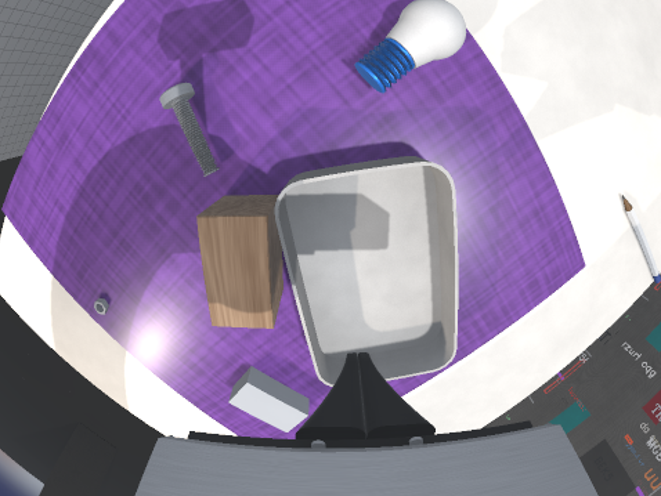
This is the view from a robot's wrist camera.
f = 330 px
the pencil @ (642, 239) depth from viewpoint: 22.7 cm
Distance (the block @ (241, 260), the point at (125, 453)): 236.0 cm
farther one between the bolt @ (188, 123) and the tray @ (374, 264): the tray
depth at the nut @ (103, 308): 25.4 cm
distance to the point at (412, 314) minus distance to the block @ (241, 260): 7.4 cm
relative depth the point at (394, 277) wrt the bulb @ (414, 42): 8.6 cm
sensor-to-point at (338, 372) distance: 25.3 cm
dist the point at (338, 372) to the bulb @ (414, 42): 24.0 cm
